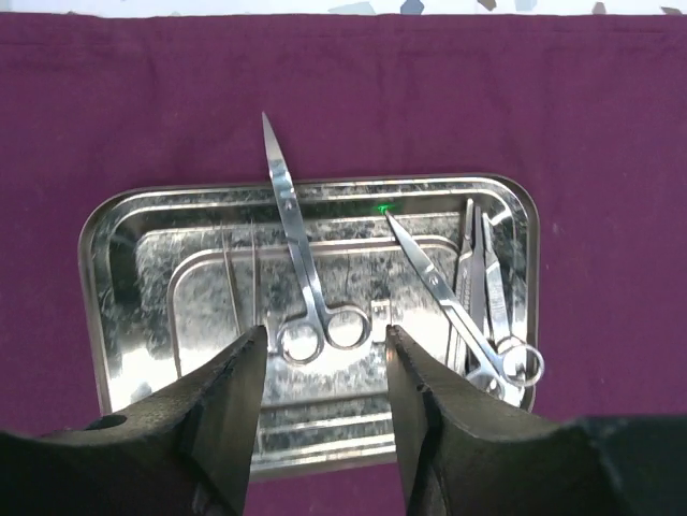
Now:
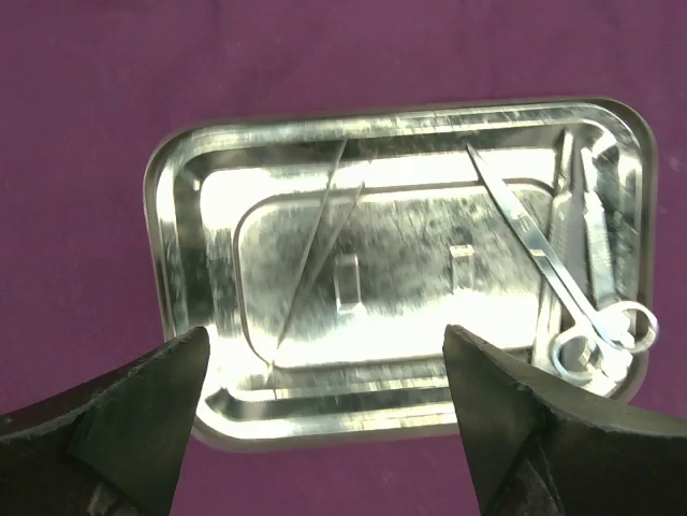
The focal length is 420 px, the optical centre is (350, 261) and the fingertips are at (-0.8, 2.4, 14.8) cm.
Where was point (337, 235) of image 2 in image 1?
[267, 289]
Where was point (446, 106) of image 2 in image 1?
[365, 177]
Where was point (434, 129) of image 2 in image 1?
[354, 196]
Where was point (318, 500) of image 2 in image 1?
out of view
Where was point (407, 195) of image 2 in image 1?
[331, 253]
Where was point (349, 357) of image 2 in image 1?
[279, 400]
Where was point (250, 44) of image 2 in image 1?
[188, 115]
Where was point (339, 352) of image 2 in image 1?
[270, 395]
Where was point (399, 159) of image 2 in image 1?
[324, 222]
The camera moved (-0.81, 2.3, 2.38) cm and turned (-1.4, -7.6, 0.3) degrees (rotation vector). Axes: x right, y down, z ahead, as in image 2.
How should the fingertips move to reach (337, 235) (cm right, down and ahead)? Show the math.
Same point in image 1: (267, 289)
Lens distortion: small
Corrected for the turn = (267, 289) rotated by (1.4, 7.6, -0.3) degrees = (324, 279)
Parallax in y = 279 - 235 = 44 px
Pixels from centre = 279 - 261 = 18 px
Depth = (focal length * move down - pixels from centre * move ahead) / parallax = (420 * 2.3 - 18 * 2.38) / 44 = (966 - 42.84) / 44 = 923.16 / 44 = 21.0 cm
Right of the camera = (x - centre x) * depth / focal length = (337 - 350) * 21.0 / 420 = -0.7 cm
Down from the camera = (y - centre y) * depth / focal length = (235 - 261) * 21.0 / 420 = -1.3 cm
Offset = (right, down, depth) - fingertips = (-0.7, -1.3, 21.0) - (-0.8, 2.4, 14.8) = (0.1, -3.7, 6.2) cm
Between the fingers? no
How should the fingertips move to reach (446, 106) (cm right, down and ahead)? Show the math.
Same point in image 1: (365, 177)
Lens distortion: small
Corrected for the turn = (365, 177) rotated by (1.4, 7.6, -0.3) degrees = (421, 165)
Parallax in y = 165 - 106 = 59 px
Pixels from centre = 165 - 261 = -96 px
Depth = (focal length * move down - pixels from centre * move ahead) / parallax = (420 * 2.3 - (-96) * 2.38) / 59 = (966 - (-228.48)) / 59 = 1194.48 / 59 = 20.2 cm
Right of the camera = (x - centre x) * depth / focal length = (446 - 350) * 20.2 / 420 = 4.6 cm
Down from the camera = (y - centre y) * depth / focal length = (106 - 261) * 20.2 / 420 = -7.5 cm
Offset = (right, down, depth) - fingertips = (4.6, -7.5, 20.2) - (-0.8, 2.4, 14.8) = (5.4, -9.9, 5.4) cm
Between the fingers? no
